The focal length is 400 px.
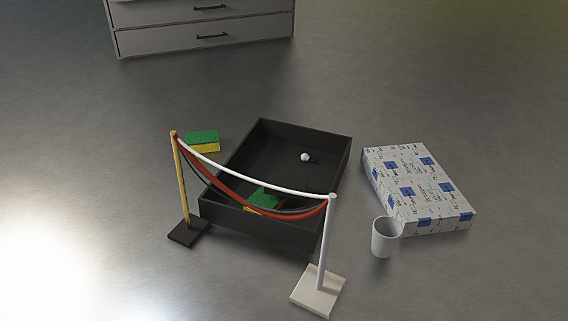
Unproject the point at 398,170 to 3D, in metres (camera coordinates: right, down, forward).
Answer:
(0.318, 0.027, 1.127)

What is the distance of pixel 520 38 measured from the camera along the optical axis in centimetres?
206.4

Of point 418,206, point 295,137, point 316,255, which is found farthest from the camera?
point 295,137

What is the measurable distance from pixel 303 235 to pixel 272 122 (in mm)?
454

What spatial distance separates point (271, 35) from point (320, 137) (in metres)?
0.90

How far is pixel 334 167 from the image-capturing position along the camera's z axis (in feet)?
3.96

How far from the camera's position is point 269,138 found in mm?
1308

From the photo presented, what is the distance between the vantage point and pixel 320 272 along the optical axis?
825 mm

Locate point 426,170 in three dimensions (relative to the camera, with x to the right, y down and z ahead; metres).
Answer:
(0.397, 0.027, 1.131)

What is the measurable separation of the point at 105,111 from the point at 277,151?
64.8 centimetres

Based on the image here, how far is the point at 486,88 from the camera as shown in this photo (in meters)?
1.64

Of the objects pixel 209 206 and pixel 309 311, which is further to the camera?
pixel 209 206

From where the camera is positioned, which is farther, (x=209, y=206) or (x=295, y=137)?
(x=295, y=137)

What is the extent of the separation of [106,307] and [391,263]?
631 mm

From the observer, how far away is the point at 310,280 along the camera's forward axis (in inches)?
34.80

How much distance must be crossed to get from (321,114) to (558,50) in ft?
4.40

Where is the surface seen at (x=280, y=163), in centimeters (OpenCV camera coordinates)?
(-1.1, 0.9, 121.5)

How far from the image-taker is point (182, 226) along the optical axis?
0.99 m

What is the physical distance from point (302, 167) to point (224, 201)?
262 mm

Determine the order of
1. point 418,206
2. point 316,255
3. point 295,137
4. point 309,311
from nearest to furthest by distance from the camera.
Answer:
1. point 309,311
2. point 316,255
3. point 418,206
4. point 295,137

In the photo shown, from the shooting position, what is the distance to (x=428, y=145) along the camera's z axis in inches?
51.79

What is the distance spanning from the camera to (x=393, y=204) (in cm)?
102.9
